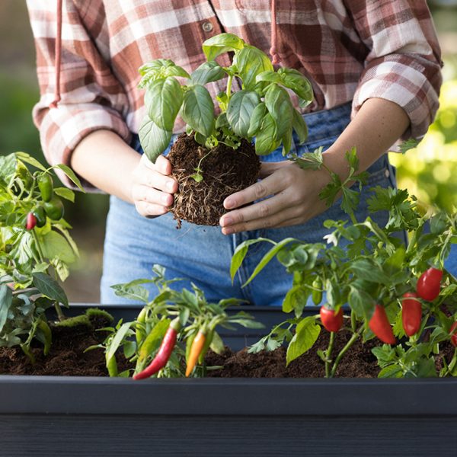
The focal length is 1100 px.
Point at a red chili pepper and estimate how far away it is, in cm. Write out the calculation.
Position in the image: (161, 351)
Opposite edges: (143, 378), (178, 317)
Apparent size = √((178 − 143)² + (378 − 317)²) = 70 px
Physical size ≈ 8.9 cm
Depth = focal length × physical size ÷ apparent size = 1100 × 8.9 ÷ 70 = 139.9 cm
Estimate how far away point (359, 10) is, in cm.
200.5
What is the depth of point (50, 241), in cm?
176.1
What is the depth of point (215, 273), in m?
2.08
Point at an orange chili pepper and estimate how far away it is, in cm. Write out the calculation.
Position in the image: (195, 351)
Opposite edges: (186, 376), (202, 331)
Apparent size = √((202 − 186)² + (376 − 331)²) = 48 px
Physical size ≈ 5.9 cm
Depth = focal length × physical size ÷ apparent size = 1100 × 5.9 ÷ 48 = 135.2 cm
